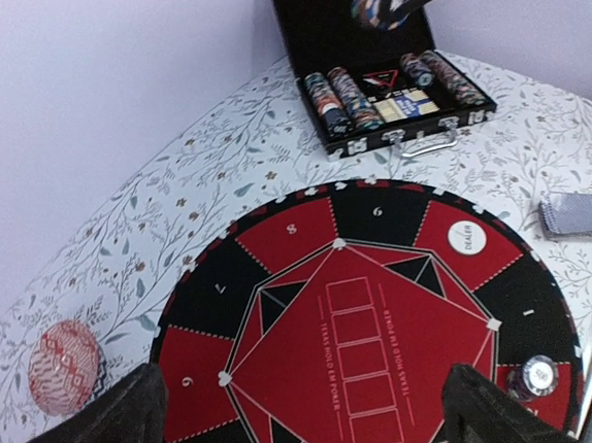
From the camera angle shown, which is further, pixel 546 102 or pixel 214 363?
pixel 546 102

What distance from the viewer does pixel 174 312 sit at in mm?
396

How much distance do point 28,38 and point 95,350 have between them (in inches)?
16.34

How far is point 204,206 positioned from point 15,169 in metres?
0.30

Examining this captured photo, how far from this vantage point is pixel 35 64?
14.08 inches

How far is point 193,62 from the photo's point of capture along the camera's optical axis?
57.4 centimetres

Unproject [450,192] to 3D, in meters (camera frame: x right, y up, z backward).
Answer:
(0.205, 0.038, -0.436)

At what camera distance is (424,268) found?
1.233 ft

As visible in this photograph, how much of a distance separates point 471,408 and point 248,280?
350mm

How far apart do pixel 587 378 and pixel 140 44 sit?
748mm

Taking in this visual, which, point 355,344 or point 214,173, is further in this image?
point 214,173

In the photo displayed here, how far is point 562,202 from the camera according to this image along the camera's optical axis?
0.36 metres

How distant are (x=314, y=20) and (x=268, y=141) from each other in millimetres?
256

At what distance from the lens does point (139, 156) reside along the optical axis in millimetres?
571

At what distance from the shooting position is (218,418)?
313mm

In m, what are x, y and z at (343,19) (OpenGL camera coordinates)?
(0.089, 0.381, -0.581)

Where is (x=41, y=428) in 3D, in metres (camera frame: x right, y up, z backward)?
(-0.328, -0.270, -0.318)

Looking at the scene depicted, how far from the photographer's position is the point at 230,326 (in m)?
0.38

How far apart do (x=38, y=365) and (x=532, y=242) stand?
0.62 metres

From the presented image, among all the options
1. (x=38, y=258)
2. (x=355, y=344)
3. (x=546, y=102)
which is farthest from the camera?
(x=546, y=102)

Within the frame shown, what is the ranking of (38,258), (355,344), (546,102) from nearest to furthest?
(355,344), (38,258), (546,102)

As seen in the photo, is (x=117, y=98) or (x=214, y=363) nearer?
(x=214, y=363)

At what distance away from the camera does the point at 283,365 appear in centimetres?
34.0
